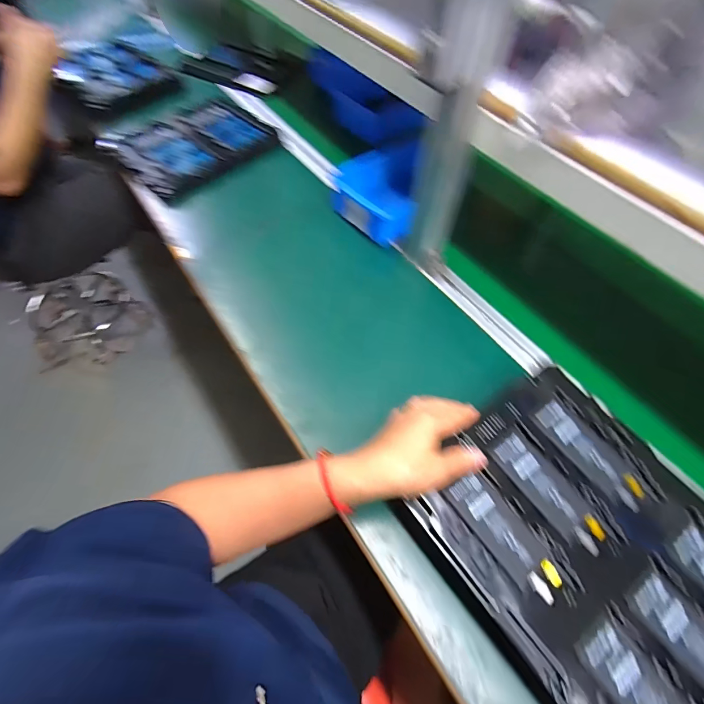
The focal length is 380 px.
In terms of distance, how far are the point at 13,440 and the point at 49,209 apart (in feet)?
2.665

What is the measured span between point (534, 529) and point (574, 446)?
9.6 cm

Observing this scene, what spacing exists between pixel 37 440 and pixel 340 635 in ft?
4.203

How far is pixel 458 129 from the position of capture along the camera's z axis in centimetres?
43.7

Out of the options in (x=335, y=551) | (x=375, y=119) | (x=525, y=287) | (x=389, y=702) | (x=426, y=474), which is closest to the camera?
(x=426, y=474)

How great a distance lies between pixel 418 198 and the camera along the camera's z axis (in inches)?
20.51

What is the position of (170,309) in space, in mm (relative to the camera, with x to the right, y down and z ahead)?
(-649, -148, 1303)

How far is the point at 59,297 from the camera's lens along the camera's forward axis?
127.8 cm

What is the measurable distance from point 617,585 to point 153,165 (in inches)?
33.78

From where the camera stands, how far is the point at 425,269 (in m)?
0.577

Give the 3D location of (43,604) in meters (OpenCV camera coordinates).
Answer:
(-0.118, 0.096, 0.135)

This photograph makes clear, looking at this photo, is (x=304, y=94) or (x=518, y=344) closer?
(x=518, y=344)

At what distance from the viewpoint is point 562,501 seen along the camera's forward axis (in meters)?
0.358

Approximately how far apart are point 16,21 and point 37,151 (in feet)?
0.726

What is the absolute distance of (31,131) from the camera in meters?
0.755

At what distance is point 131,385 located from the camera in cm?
138.2

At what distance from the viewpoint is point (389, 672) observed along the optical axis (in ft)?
1.870

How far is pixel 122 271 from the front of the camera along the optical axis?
1250 mm

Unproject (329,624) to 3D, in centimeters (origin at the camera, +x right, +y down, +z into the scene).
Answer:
(-2.9, 33.7, 45.6)

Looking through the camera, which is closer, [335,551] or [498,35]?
[498,35]

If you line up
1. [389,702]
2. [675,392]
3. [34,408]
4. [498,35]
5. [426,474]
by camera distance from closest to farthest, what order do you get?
[426,474] < [498,35] < [389,702] < [675,392] < [34,408]

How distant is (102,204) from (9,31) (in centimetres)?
33.1

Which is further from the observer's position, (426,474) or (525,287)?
(525,287)
